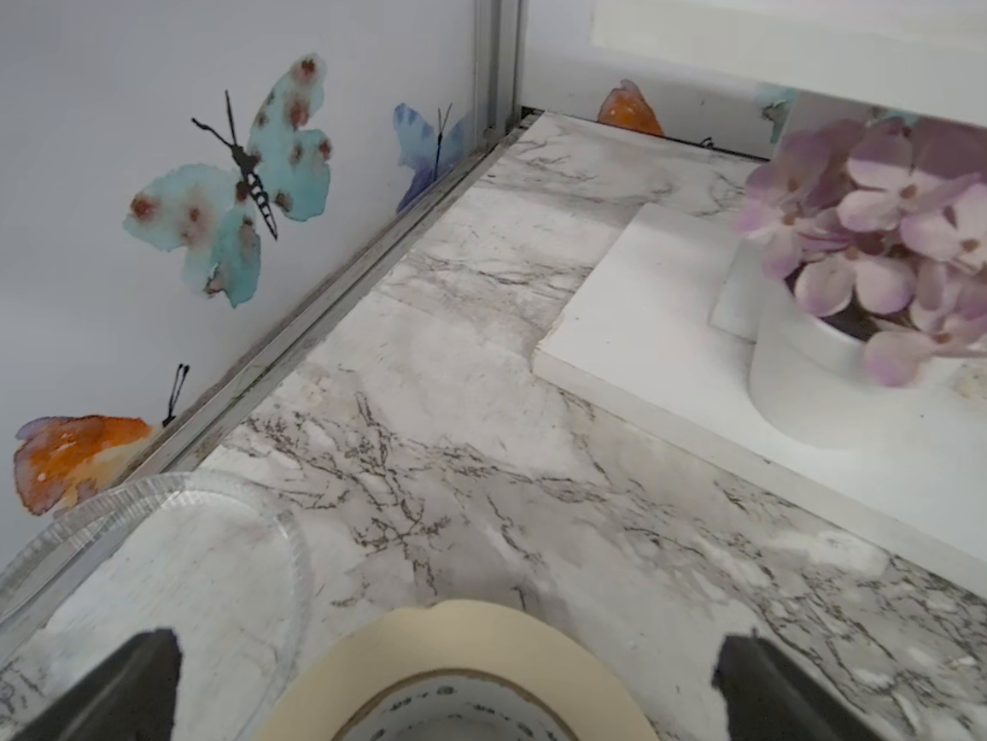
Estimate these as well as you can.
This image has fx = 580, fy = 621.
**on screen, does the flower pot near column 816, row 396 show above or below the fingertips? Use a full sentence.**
In the shot, the flower pot near column 816, row 396 is above the fingertips.

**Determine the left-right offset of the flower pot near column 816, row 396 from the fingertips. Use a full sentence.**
To line the gripper up with the flower pot near column 816, row 396, it needs to move 5.4 in to the right.

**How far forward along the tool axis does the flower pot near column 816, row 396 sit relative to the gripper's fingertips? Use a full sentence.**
The approach-axis offset between the TCP and the flower pot near column 816, row 396 is 4.7 in.

